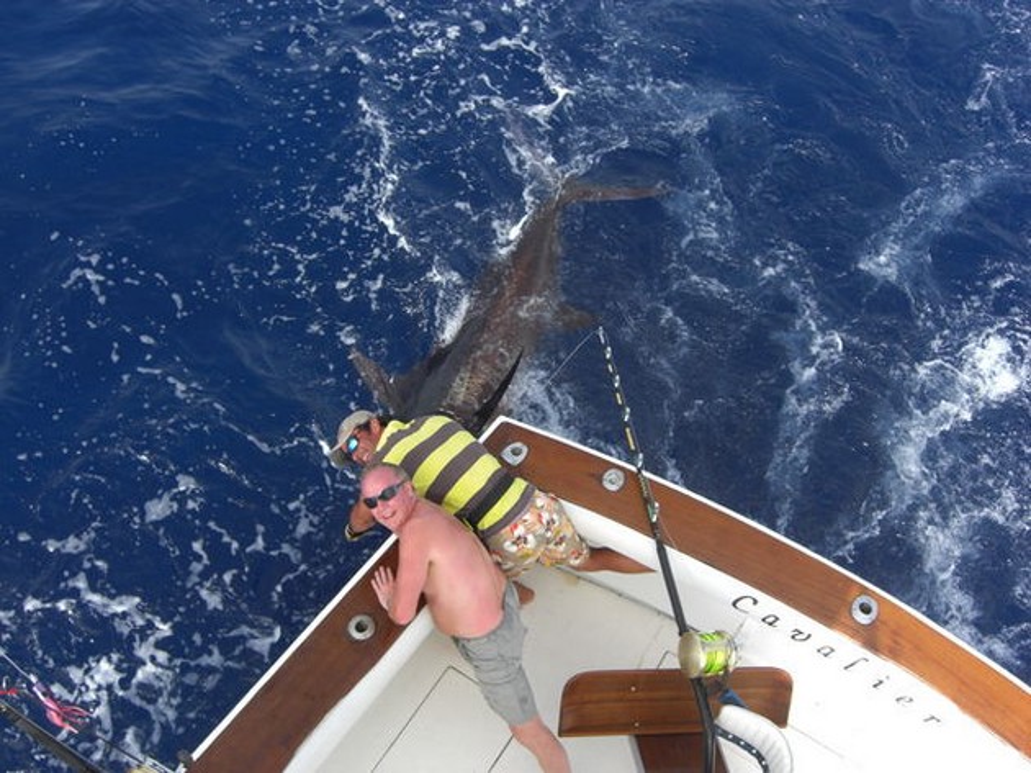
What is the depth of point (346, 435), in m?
4.53
